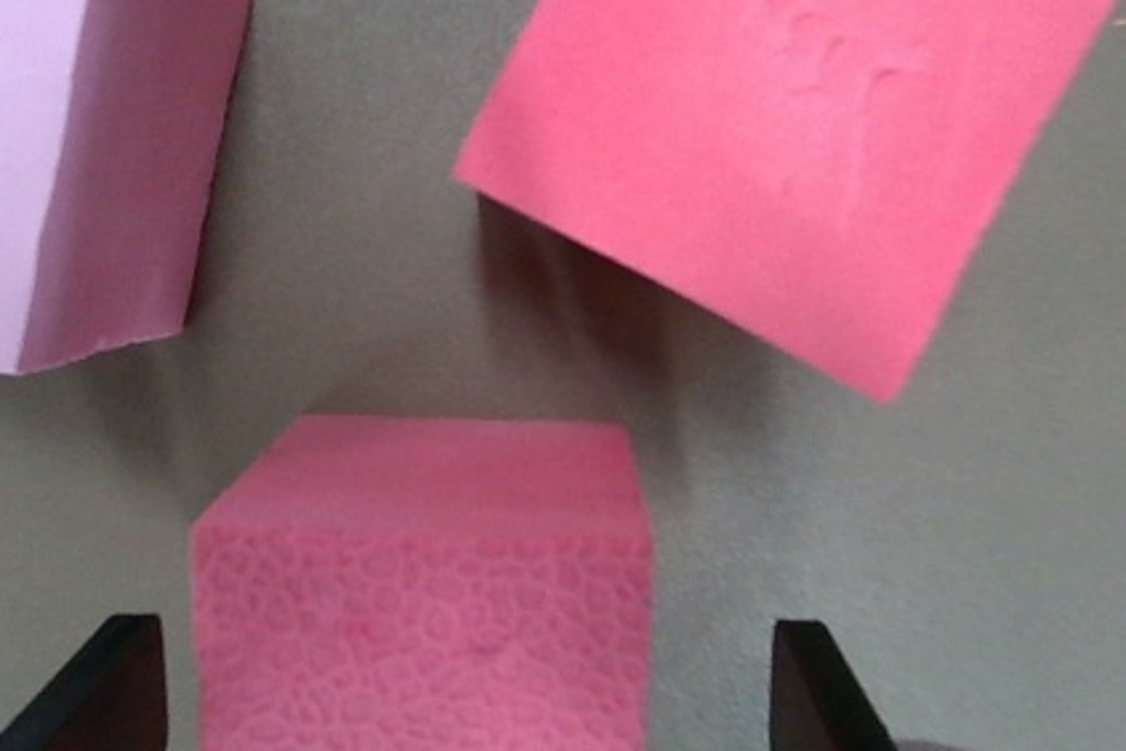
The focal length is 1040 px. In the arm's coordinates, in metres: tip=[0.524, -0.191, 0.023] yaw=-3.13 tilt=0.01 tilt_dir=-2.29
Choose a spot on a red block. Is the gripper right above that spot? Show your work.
Red block: pixel (421, 637)
Going straight down, the gripper lands at: (468, 678)
Error right in the picture ≈ -0.004 m
Error up in the picture ≈ 0.020 m
Picture right, in the arm's axes = (cos(yaw), sin(yaw)) = (cos(-3.13), sin(-3.13)) = (-1.000, -0.012)
Picture up, in the arm's axes = (-sin(yaw), cos(yaw)) = (0.012, -1.000)
Move = error right * picture right + error up * picture up = -0.004 * (-1.000, -0.012) + 0.020 * (0.012, -1.000) = (0.004, -0.020) m
Target = tip + move = (0.524, -0.191) + (0.004, -0.020) = (0.528, -0.211) m
Distance to move = sqrt(0.004^2 + (-0.020)^2) = 0.02040 m
Lined up (within 0.02 m)? 0.02040 >= 0.02, so no
